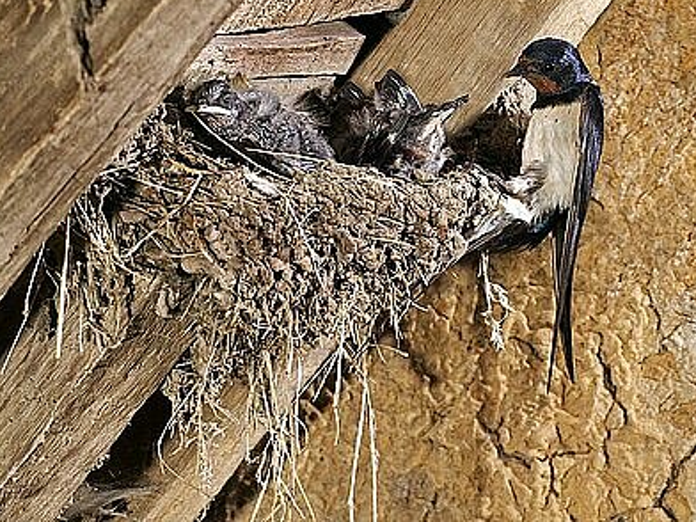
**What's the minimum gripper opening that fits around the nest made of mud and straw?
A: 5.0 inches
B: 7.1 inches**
B

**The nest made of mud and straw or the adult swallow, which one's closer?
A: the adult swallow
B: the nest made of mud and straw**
B

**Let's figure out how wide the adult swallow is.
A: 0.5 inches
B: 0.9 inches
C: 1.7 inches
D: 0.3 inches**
C

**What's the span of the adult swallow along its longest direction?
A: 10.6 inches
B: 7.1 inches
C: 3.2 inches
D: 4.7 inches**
B

